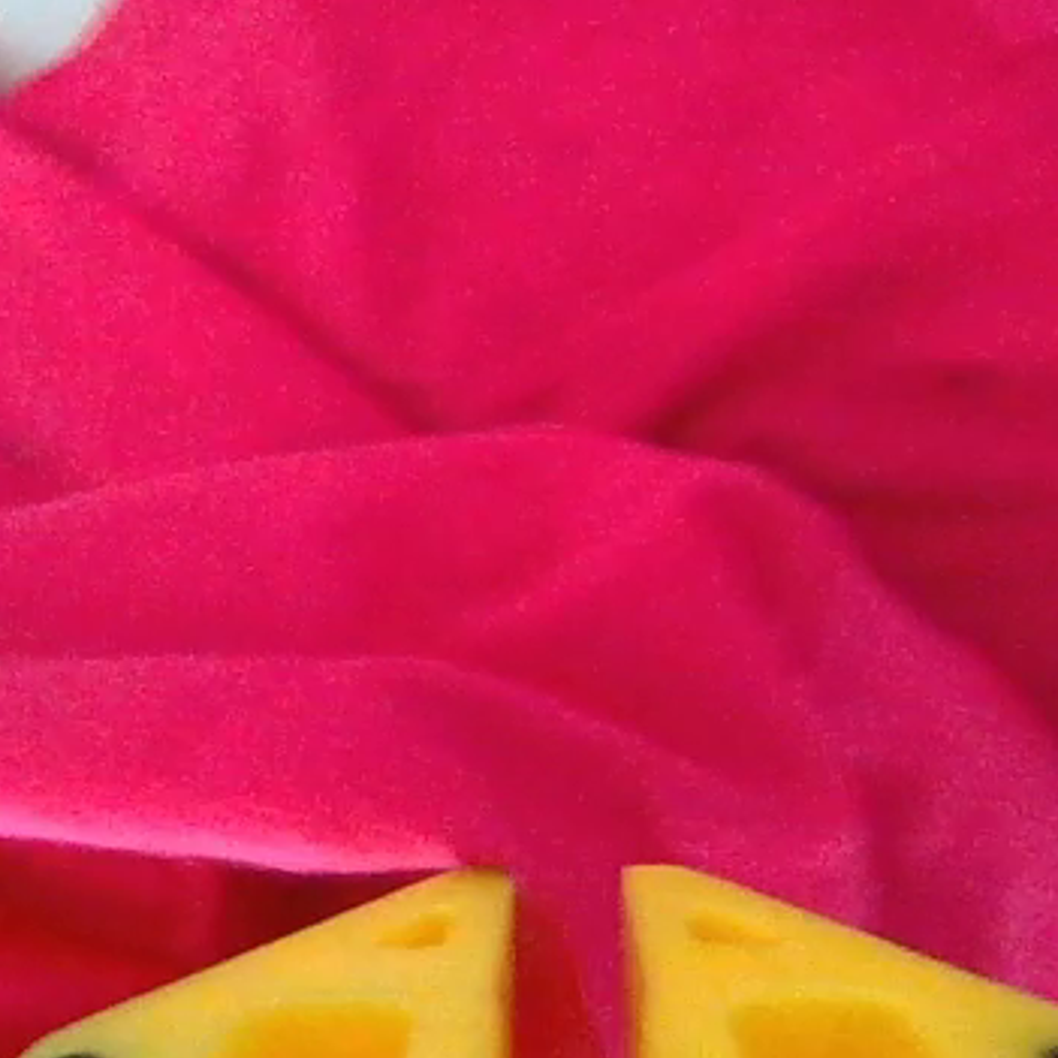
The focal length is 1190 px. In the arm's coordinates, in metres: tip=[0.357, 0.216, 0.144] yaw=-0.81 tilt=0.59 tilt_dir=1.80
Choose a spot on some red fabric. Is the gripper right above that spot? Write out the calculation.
Red fabric: at (607, 351)
Going straight down, the gripper lands at: (925, 591)
Gap right in the picture ≈ -0.060 m
Gap up in the picture ≈ 0.037 m
Picture right, in the arm's axes = (cos(yaw), sin(yaw)) = (cos(-0.81), sin(-0.81)) = (0.689, -0.724)
Picture up, in the arm's axes = (-sin(yaw), cos(yaw)) = (0.724, 0.689)
Move = gap right × picture right + gap up × picture up = -0.060 × (0.689, -0.724) + 0.037 × (0.724, 0.689) = (-0.015, 0.069) m
New position = tip + move = (0.357, 0.216) + (-0.015, 0.069) = (0.342, 0.285) m
Distance to move = √((-0.015)² + 0.069²) = 0.071 m
Lined up (within 0.02 m)? 0.071 ≥ 0.02, so no
